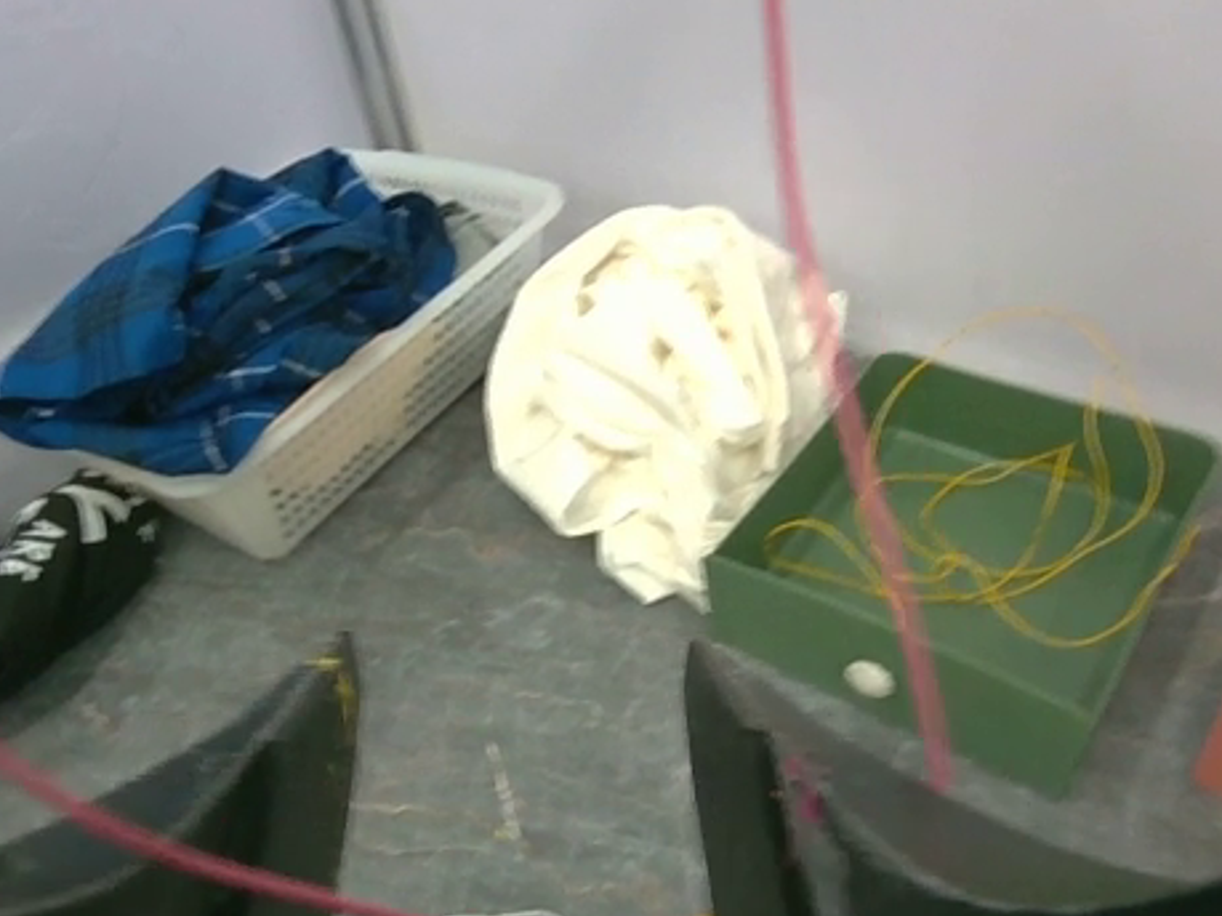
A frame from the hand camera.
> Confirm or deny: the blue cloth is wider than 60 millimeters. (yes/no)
yes
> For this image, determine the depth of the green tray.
429 millimeters
